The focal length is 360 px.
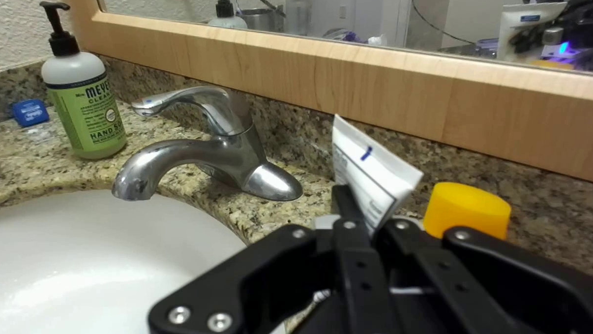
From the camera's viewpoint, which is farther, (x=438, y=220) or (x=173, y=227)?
(x=173, y=227)

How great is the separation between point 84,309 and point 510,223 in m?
0.41

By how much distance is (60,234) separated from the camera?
414 mm

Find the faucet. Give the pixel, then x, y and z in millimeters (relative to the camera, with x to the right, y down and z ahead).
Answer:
[223, 148], at (-74, -19, 369)

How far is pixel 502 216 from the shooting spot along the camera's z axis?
17.3 centimetres

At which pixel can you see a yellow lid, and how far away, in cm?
[467, 211], 17.8 cm

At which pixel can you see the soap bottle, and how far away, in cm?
[84, 98], 41.6 cm

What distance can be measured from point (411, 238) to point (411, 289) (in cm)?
2.2

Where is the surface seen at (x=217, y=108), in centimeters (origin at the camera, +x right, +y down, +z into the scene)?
(-7.8, -5.7, 35.5)

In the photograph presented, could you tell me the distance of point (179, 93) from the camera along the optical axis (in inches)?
12.48

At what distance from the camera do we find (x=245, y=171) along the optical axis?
1.274 feet

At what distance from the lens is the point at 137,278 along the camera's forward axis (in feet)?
1.30

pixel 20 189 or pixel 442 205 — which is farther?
pixel 20 189

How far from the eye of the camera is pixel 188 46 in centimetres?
45.8

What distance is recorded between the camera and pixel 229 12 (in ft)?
1.91

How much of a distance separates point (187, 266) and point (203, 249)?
28mm

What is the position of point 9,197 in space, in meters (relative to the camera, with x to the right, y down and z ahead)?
(-0.326, 0.034, 0.407)

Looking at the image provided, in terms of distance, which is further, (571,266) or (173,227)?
(173,227)

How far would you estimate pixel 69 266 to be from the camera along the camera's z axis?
399mm

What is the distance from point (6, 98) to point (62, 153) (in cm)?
20.5
